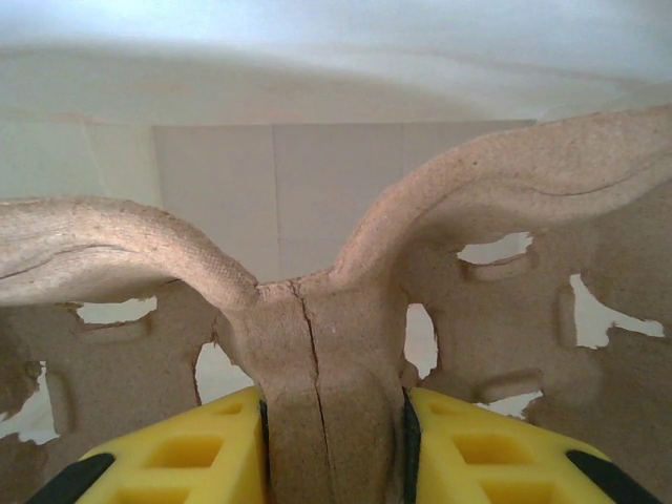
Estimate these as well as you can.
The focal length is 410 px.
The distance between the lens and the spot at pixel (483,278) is 11 cm.
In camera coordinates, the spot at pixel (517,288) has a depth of 11 cm.
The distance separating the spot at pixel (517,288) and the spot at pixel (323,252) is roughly 15 cm.
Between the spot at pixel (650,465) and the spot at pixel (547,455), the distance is 7 cm.
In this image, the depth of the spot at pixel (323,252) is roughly 25 cm.
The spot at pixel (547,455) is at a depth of 6 cm.
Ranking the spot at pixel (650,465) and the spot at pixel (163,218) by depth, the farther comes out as the spot at pixel (650,465).
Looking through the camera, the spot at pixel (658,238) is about 10 cm away.
